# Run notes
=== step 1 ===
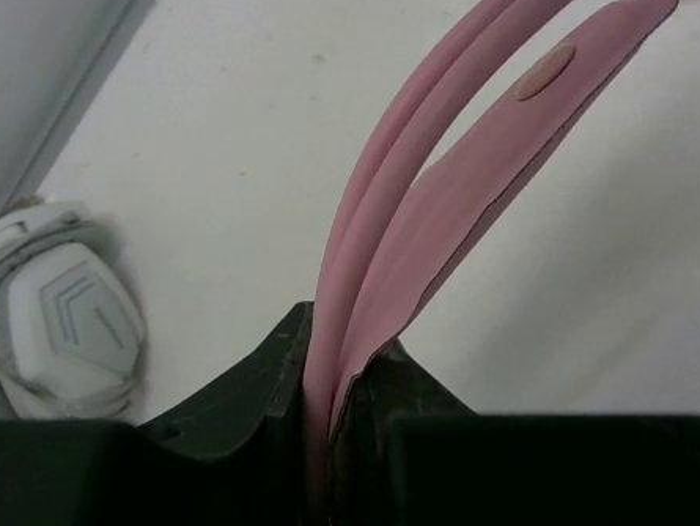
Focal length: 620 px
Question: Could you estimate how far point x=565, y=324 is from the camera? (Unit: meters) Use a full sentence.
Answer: The distance between the lens and point x=565, y=324 is 0.338 metres.

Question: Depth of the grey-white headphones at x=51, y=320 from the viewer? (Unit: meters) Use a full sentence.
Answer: The camera sees the grey-white headphones at x=51, y=320 at a depth of 0.410 metres.

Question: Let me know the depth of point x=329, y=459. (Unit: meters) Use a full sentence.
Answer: The camera is separated from point x=329, y=459 by 0.101 metres.

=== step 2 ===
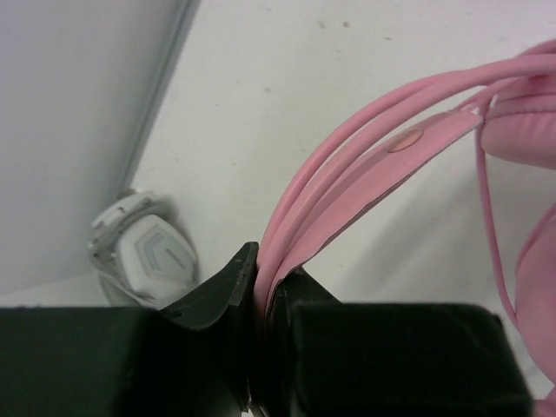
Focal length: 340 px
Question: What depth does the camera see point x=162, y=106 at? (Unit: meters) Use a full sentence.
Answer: The image puts point x=162, y=106 at a depth of 0.497 metres.

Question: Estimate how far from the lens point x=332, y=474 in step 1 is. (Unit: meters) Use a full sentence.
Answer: From the lens, point x=332, y=474 in step 1 is about 0.101 metres away.

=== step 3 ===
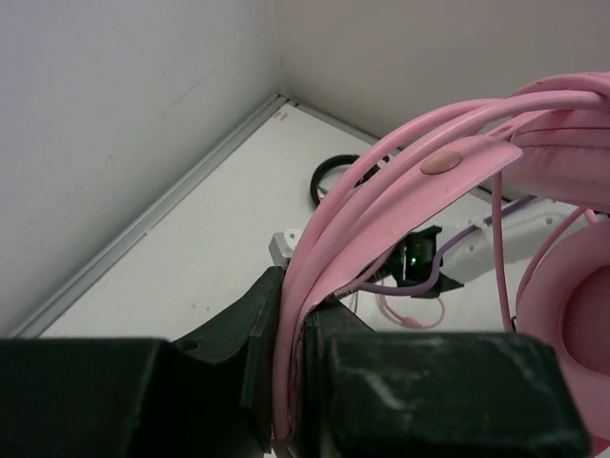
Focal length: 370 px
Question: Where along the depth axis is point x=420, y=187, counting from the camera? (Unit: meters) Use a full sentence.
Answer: The estimated depth of point x=420, y=187 from the camera is 0.107 metres.

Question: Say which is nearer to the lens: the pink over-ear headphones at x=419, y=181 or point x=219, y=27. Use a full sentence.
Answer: Of point x=219, y=27 and the pink over-ear headphones at x=419, y=181, the one nearer the lens is the pink over-ear headphones at x=419, y=181.

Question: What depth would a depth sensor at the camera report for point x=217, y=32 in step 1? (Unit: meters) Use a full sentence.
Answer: Seen from the camera, point x=217, y=32 in step 1 lies at a depth of 0.458 metres.

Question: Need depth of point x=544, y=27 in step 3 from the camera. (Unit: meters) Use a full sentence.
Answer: Seen from the camera, point x=544, y=27 in step 3 lies at a depth of 0.592 metres.

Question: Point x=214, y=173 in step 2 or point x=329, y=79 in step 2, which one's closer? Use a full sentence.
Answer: Of point x=329, y=79 in step 2 and point x=214, y=173 in step 2, the camera is closer to point x=329, y=79 in step 2.

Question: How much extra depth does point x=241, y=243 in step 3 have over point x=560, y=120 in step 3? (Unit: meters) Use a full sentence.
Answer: From the viewpoint, point x=241, y=243 in step 3 is farther than point x=560, y=120 in step 3 by approximately 0.627 metres.

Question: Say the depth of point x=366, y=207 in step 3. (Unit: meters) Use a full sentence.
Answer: The camera sees point x=366, y=207 in step 3 at a depth of 0.105 metres.

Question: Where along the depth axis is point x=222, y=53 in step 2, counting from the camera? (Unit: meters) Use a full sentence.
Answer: Point x=222, y=53 in step 2 is at a depth of 0.421 metres.

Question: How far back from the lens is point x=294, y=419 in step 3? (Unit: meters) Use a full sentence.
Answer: The image puts point x=294, y=419 in step 3 at a depth of 0.102 metres.

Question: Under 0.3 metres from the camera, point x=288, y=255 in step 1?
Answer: nope

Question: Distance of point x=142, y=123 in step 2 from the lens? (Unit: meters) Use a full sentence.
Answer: The distance between the lens and point x=142, y=123 in step 2 is 0.551 metres.

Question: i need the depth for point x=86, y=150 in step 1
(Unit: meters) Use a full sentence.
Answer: Relative to the camera, point x=86, y=150 in step 1 sits at a depth of 0.525 metres.

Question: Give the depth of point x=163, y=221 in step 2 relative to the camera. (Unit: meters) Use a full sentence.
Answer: Point x=163, y=221 in step 2 is at a depth of 0.450 metres.

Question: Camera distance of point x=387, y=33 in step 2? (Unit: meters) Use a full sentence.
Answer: Relative to the camera, point x=387, y=33 in step 2 sits at a depth of 0.308 metres.

